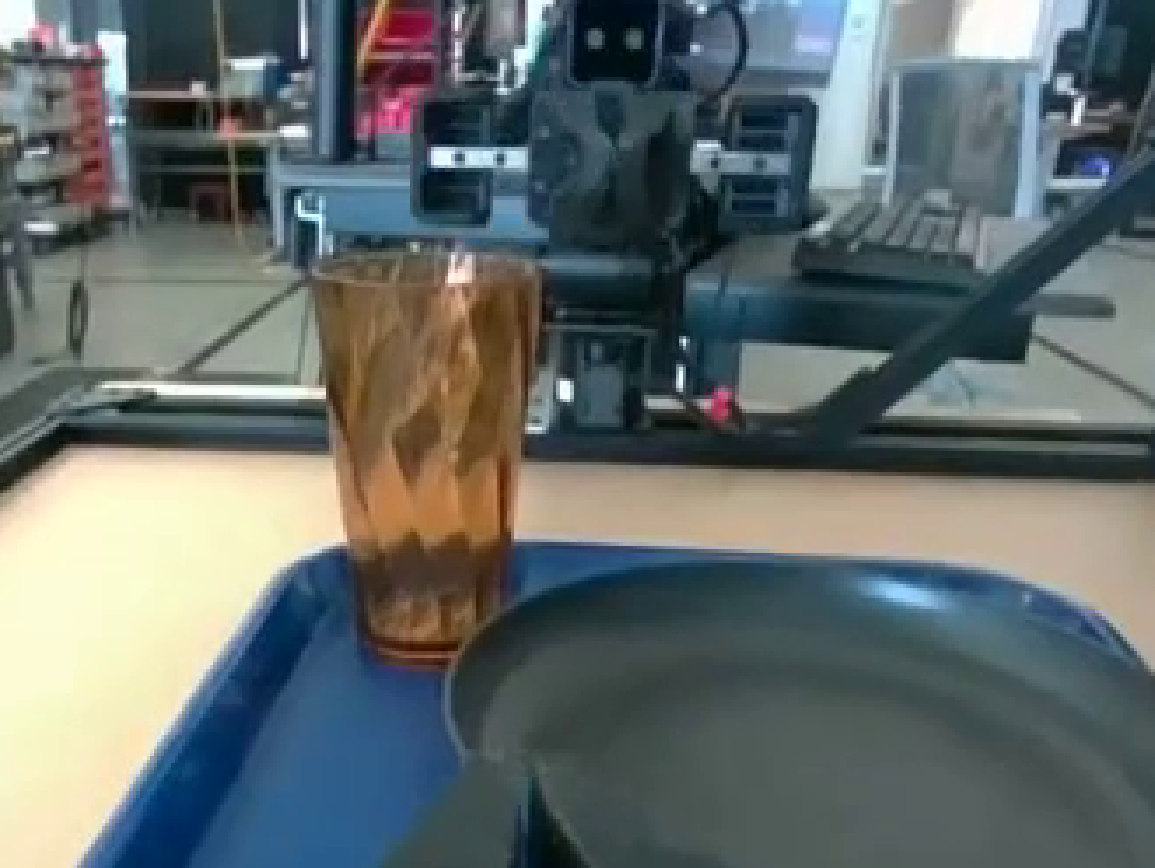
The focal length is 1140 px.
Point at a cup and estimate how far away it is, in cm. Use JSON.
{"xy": [428, 316], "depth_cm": 41.7}
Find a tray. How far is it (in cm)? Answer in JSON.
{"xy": [306, 764], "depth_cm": 41.8}
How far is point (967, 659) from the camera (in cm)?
44.4
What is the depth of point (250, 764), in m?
0.417
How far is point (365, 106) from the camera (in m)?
1.190
